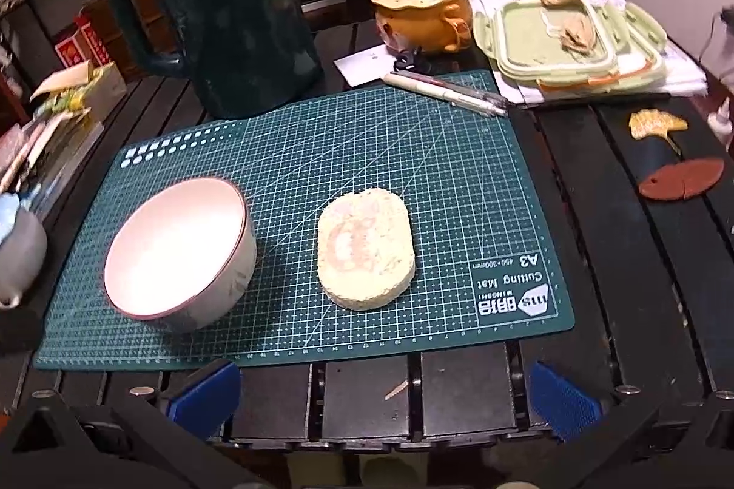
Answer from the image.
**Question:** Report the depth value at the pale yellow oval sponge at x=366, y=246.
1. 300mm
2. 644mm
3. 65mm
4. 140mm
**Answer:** 1

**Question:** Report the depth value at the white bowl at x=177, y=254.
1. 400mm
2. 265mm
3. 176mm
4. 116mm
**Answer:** 2

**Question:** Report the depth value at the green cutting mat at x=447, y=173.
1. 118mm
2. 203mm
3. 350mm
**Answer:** 3

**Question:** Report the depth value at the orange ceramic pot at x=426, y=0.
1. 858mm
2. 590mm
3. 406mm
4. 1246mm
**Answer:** 3

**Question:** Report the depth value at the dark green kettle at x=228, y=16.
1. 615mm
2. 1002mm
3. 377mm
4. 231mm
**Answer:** 3

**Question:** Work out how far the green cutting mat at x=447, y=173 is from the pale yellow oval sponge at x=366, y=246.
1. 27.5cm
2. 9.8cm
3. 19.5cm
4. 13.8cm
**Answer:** 2

